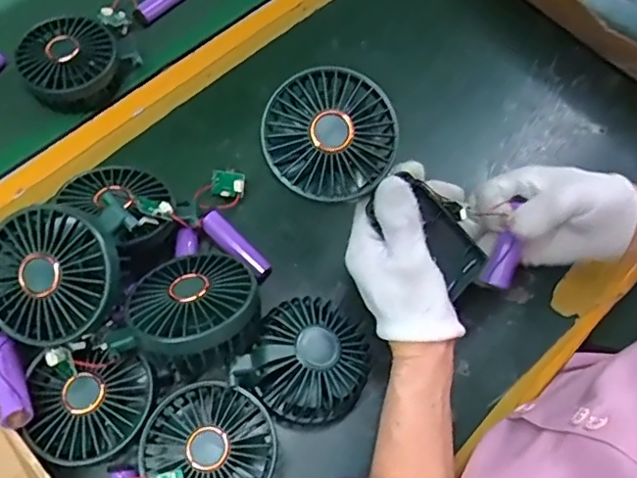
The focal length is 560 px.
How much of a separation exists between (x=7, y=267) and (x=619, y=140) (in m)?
0.532

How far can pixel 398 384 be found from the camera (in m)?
0.356

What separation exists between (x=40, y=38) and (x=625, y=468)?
0.541 metres

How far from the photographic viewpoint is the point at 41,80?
0.480 meters

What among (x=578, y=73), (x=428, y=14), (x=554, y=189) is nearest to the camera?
(x=554, y=189)

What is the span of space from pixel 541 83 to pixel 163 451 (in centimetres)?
48.2

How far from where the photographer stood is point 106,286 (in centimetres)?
34.2

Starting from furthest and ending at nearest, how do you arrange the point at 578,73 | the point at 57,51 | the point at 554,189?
the point at 578,73
the point at 57,51
the point at 554,189

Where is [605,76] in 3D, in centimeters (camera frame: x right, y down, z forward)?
(28.4, -16.1, 55.3)

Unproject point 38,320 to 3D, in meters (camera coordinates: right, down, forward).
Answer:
(-0.176, 0.051, 0.351)

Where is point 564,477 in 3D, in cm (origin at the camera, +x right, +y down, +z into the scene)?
(12.9, 12.5, 29.3)

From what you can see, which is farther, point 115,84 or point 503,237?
point 115,84

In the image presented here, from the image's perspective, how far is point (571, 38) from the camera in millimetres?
608

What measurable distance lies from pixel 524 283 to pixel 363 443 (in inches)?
7.35

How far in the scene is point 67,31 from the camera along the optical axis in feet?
1.651

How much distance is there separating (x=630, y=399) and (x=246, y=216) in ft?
1.015

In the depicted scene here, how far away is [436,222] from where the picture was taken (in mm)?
387

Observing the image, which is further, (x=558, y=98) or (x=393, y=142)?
(x=558, y=98)

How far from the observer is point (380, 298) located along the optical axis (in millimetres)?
360

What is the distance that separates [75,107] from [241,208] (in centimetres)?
17.7

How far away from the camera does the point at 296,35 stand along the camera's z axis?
58.4 centimetres

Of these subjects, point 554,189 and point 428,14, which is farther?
point 428,14

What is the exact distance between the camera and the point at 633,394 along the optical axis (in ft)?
1.057
